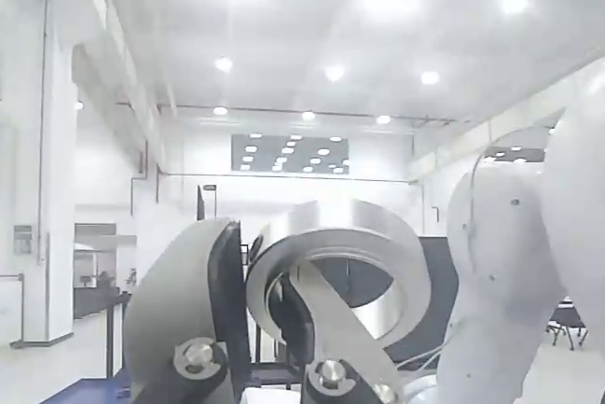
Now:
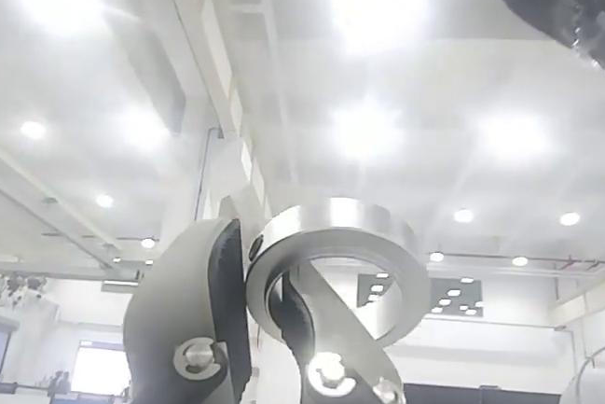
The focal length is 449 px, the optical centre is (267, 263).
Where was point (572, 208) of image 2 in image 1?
[433, 67]
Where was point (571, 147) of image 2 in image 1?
[438, 3]
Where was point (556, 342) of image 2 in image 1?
[409, 195]
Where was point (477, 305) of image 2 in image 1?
[344, 163]
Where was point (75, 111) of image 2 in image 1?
out of view
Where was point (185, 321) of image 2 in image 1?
moved
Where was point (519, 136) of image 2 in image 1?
out of view
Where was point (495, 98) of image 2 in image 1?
out of view
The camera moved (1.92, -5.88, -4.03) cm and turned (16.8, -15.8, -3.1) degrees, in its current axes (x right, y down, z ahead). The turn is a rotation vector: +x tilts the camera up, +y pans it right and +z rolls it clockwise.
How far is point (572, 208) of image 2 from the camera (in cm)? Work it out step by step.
Same point in image 1: (433, 67)
Lens distortion: too large to triangulate
Depth by eye: about 614.6 cm
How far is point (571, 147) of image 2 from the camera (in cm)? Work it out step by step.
Same point in image 1: (438, 3)
Lens distortion: too large to triangulate
Depth by eye: about 524.6 cm
